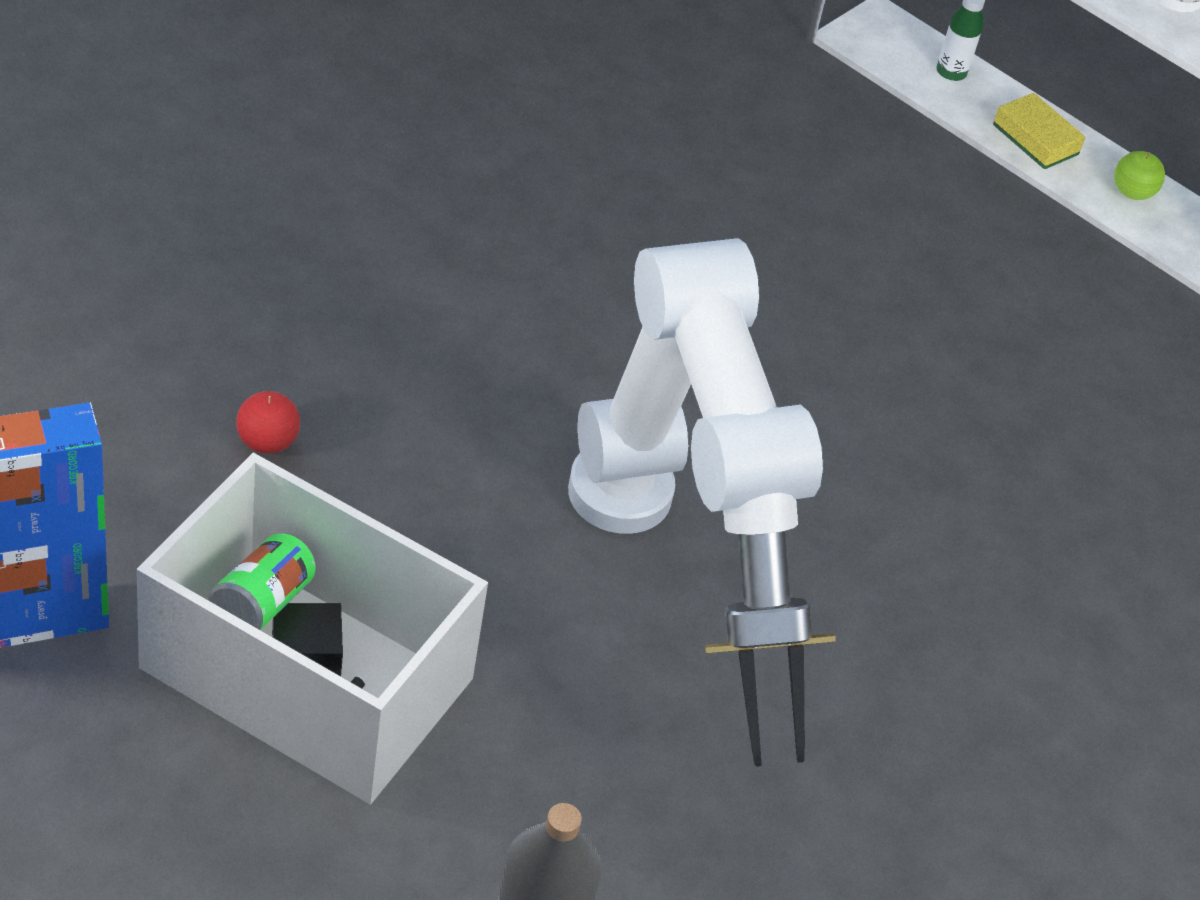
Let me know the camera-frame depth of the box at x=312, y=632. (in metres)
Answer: Approx. 2.43 metres.
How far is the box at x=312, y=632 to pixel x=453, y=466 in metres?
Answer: Approx. 0.34 metres.
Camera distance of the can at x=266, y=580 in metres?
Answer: Approx. 2.38 metres.
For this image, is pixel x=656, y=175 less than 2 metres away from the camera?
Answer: Nope.
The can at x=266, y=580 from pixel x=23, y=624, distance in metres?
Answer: Approx. 0.27 metres.
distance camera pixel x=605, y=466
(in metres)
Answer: Approx. 2.57 metres.
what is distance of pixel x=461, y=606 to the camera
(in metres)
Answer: Approx. 2.34 metres.
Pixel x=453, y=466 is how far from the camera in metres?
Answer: Approx. 2.69 metres.
